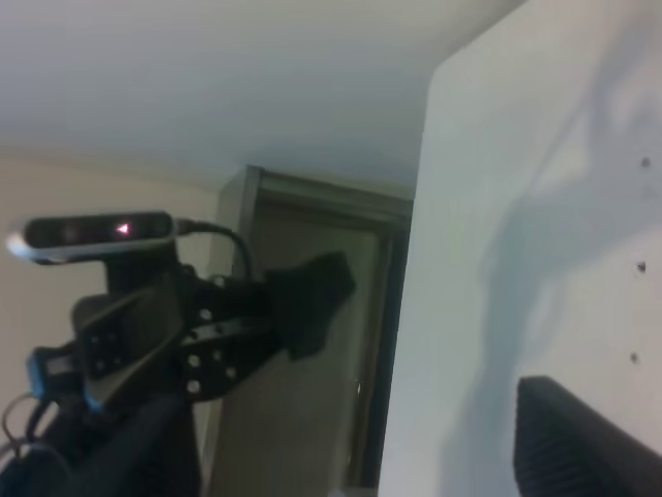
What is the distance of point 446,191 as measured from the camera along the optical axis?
73.9 cm

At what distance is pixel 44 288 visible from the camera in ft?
4.846

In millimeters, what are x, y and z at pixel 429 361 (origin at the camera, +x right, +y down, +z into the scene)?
(114, 123, 705)

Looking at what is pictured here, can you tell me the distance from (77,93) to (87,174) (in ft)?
1.962

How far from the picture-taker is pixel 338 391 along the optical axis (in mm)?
1769

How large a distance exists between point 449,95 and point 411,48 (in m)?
0.074

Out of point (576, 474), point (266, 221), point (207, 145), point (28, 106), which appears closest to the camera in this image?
point (576, 474)

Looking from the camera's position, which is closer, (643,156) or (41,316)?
(643,156)

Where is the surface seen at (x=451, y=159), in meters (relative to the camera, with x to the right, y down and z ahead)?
(0.145, -0.109, 0.738)

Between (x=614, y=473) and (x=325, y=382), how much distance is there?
5.595ft

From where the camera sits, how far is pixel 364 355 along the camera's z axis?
177.8 cm

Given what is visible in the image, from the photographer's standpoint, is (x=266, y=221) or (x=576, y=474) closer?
(x=576, y=474)

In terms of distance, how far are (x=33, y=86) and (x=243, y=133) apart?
353 mm

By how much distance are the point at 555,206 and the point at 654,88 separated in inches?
4.76

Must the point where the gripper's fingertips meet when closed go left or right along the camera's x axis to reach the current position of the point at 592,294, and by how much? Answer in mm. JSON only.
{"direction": "right", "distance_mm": 196}

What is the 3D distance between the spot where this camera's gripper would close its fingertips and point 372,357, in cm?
169.1

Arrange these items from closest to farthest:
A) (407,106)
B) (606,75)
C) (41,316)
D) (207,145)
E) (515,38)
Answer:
1. (606,75)
2. (515,38)
3. (407,106)
4. (207,145)
5. (41,316)

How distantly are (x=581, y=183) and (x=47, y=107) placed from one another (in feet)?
3.102

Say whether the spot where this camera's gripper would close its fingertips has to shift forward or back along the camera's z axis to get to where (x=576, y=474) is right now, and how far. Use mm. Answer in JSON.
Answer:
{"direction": "back", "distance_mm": 25}

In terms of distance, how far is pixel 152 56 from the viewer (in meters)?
0.850

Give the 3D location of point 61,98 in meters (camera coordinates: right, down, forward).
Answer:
(-0.449, -0.258, 1.059)

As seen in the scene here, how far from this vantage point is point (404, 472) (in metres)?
0.714

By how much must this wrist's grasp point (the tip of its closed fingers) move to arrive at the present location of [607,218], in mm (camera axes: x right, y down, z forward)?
(206, -56, 356)

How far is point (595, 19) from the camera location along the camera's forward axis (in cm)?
53.1

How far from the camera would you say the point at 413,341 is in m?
0.754

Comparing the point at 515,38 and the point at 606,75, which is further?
the point at 515,38

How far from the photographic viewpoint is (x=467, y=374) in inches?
24.61
